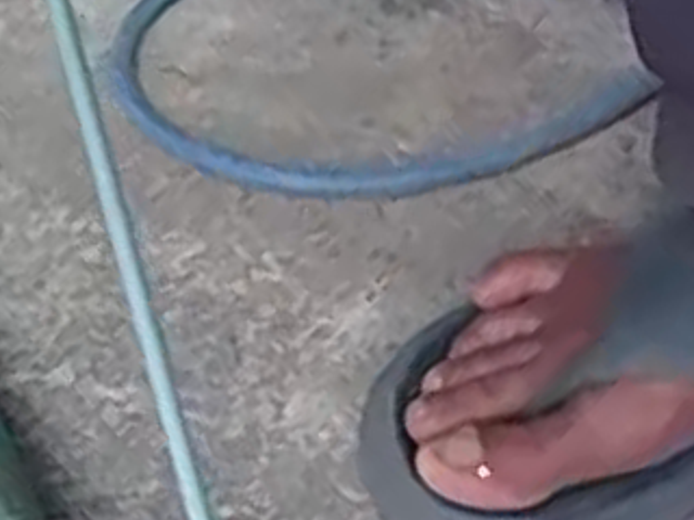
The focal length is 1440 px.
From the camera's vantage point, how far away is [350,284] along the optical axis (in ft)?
1.792

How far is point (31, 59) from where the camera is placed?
0.676 metres

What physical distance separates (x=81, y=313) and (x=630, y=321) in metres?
0.207

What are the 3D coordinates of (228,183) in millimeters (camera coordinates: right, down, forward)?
(-49, -32, 592)

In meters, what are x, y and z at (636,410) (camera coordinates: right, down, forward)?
(0.086, 0.045, 0.433)

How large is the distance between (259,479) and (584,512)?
108 millimetres

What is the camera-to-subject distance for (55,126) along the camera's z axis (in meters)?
0.633

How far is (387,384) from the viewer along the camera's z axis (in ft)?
1.569

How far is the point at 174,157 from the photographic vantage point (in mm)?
606

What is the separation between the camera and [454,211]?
1.911 ft

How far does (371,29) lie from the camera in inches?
27.32

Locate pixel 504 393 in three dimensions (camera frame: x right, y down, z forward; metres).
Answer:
(0.049, 0.042, 0.452)

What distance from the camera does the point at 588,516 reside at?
433 mm

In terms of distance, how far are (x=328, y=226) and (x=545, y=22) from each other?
18.5 centimetres

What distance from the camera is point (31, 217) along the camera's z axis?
0.586 m

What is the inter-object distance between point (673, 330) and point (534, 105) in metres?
0.218

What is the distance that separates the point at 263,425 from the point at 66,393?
73mm
